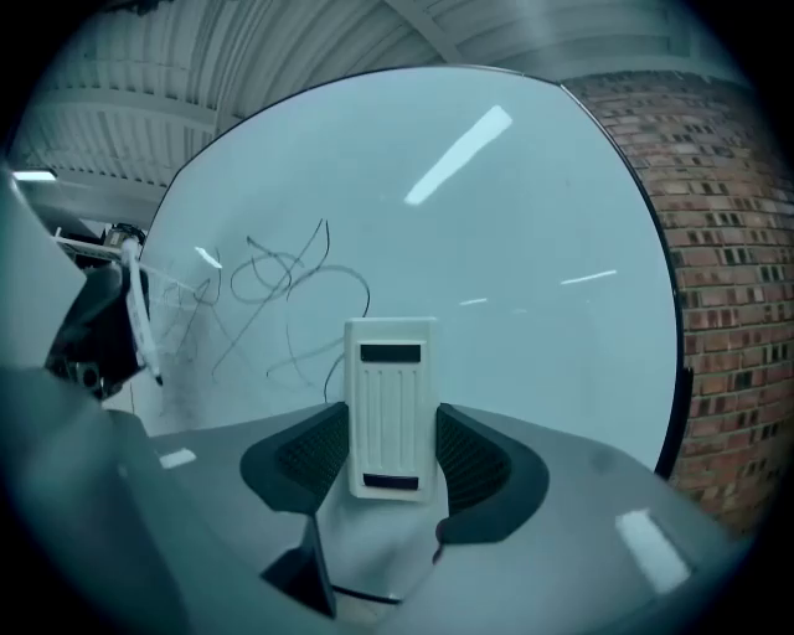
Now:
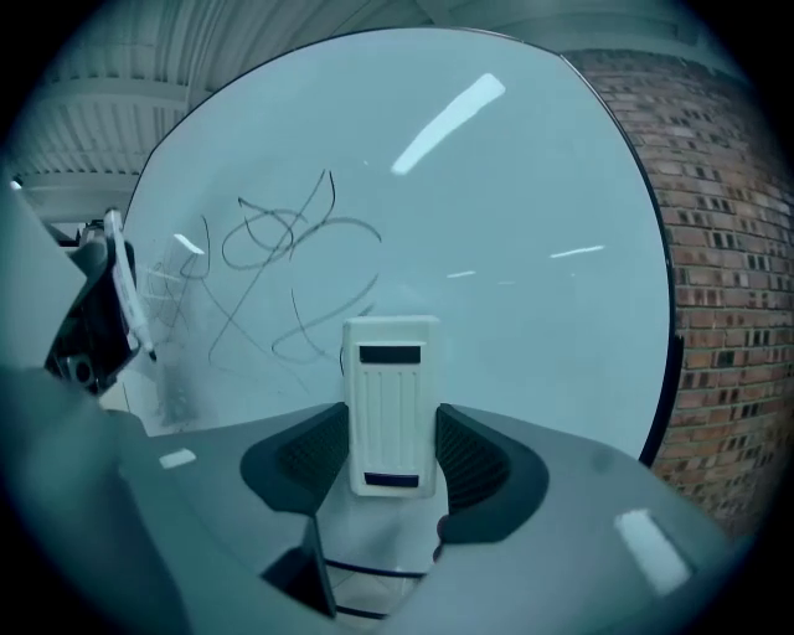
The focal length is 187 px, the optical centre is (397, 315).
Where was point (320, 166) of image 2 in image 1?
[319, 216]
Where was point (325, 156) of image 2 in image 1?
[323, 205]
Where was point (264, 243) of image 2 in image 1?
[266, 282]
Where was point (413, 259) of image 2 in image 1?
[392, 306]
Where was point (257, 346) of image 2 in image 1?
[255, 371]
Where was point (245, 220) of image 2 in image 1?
[251, 258]
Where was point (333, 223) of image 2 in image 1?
[326, 270]
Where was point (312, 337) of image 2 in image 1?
[301, 369]
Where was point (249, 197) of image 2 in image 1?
[257, 237]
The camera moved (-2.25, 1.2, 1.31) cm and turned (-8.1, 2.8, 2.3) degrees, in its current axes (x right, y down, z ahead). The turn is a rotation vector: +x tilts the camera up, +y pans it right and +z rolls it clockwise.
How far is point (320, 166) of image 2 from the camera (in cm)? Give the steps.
Same point in image 1: (319, 216)
Lens distortion: too large to triangulate
Estimated depth ≈ 13.0 cm
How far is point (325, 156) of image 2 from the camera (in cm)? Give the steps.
Same point in image 1: (323, 205)
Lens distortion: too large to triangulate
Estimated depth ≈ 13.0 cm
